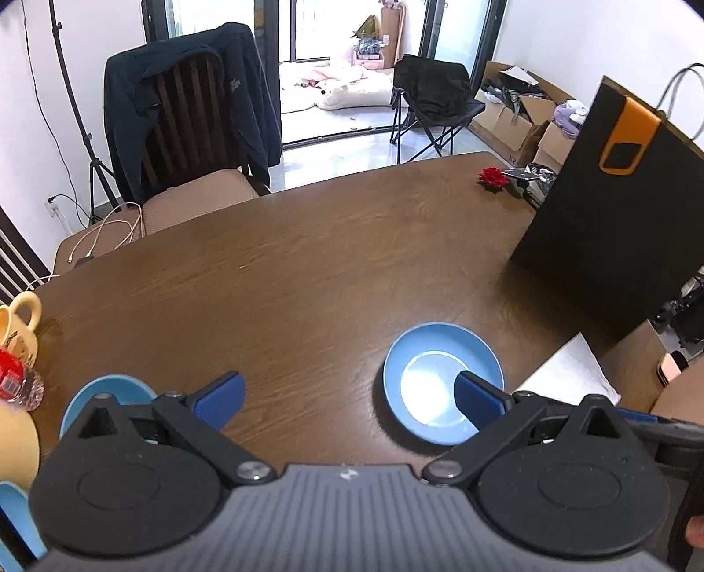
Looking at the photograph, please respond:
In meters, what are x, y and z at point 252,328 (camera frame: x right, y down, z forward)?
(-0.122, 0.040, 0.394)

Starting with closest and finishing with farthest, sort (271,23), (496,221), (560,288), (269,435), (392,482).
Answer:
1. (392,482)
2. (269,435)
3. (560,288)
4. (496,221)
5. (271,23)

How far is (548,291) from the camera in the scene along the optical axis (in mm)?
463

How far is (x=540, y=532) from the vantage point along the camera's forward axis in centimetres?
3.7

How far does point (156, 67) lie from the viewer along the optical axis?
64.8 centimetres

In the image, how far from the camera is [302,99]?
95.05 inches

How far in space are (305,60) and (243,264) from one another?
3.499 meters

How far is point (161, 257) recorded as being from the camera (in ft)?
1.465

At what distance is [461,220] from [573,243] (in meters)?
0.204

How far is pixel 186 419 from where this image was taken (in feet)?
0.250

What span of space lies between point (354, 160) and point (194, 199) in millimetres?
1301

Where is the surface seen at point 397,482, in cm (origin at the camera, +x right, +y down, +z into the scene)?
(0.9, 3.6, 5.5)

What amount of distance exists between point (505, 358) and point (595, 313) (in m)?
0.205

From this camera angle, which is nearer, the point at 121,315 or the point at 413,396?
the point at 413,396

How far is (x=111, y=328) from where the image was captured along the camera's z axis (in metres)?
0.371

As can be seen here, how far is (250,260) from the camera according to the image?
1.489ft

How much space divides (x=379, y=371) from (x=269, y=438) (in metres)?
0.147

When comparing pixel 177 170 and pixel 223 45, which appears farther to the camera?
pixel 177 170

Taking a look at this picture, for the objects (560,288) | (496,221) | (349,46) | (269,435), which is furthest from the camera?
(349,46)

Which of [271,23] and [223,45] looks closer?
[223,45]

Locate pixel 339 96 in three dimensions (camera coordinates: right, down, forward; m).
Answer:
(-0.091, -1.569, 2.249)

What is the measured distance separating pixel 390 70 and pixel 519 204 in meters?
3.360

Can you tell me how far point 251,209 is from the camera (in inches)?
20.31
